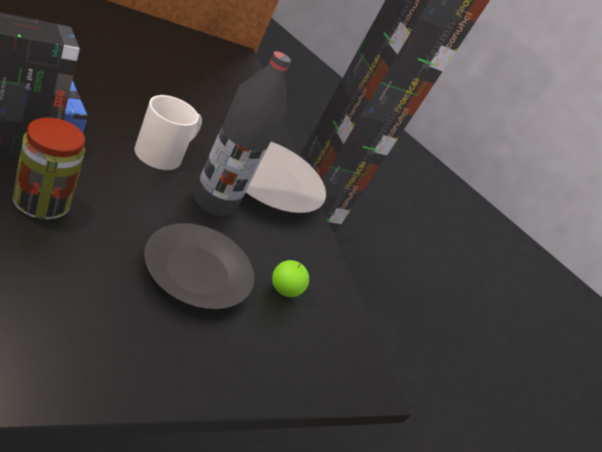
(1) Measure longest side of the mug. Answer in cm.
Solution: 14.0
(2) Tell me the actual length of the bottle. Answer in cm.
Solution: 31.5
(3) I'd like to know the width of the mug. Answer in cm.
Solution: 8.8
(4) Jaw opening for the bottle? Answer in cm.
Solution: 8.4
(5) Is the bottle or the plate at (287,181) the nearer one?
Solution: bottle
